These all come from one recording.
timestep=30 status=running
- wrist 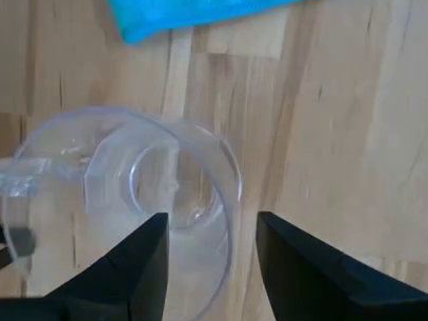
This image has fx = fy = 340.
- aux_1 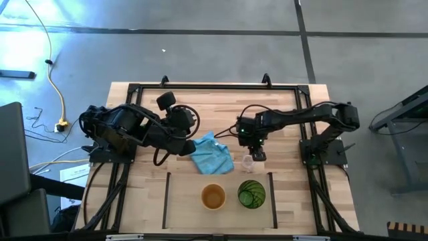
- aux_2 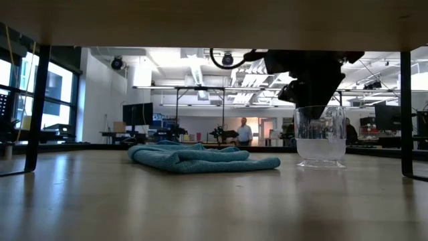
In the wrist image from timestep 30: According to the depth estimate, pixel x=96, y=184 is 189 mm from the camera.
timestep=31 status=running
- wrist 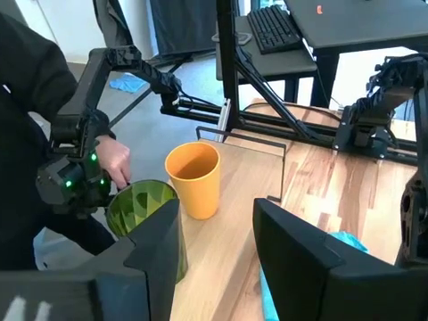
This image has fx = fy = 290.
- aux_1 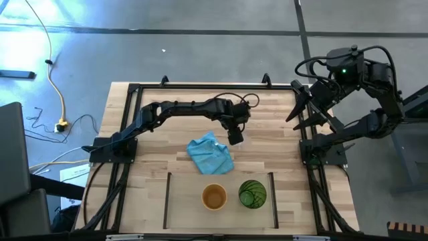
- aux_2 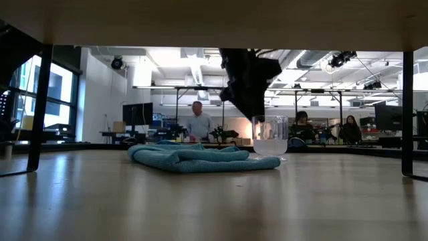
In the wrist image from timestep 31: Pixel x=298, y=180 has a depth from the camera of 760 mm.
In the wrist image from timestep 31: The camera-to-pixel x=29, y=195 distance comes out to 633 mm.
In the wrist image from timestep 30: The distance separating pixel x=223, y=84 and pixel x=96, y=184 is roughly 89 mm.
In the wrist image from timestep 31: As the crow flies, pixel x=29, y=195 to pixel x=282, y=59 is 962 mm.
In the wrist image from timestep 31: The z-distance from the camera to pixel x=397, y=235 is 628 mm.
